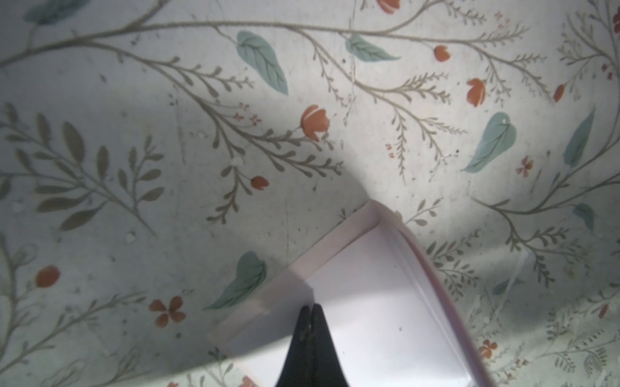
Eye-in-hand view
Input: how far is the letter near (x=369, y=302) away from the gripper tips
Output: 3.1 cm.
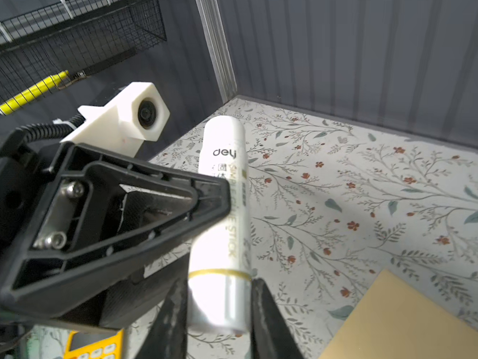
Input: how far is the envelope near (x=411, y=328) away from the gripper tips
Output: 30.8 cm.
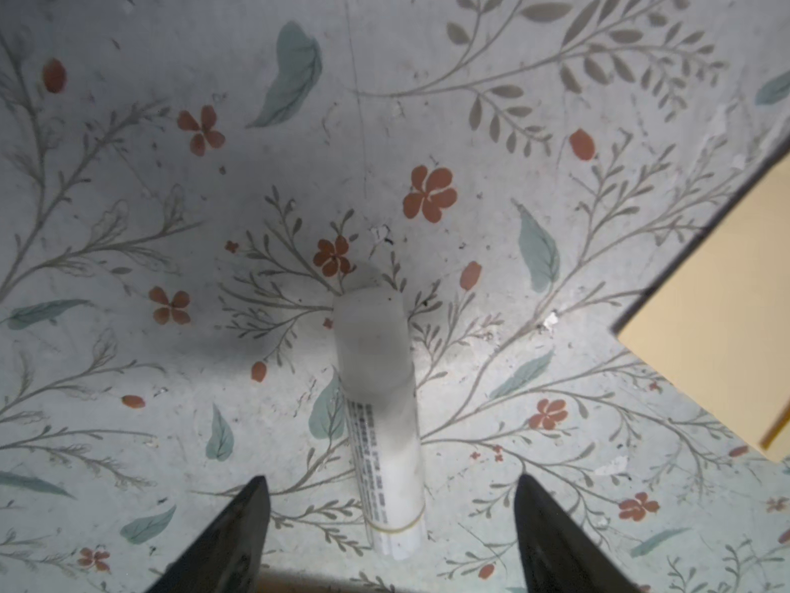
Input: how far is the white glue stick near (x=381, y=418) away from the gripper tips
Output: 2.0 cm.
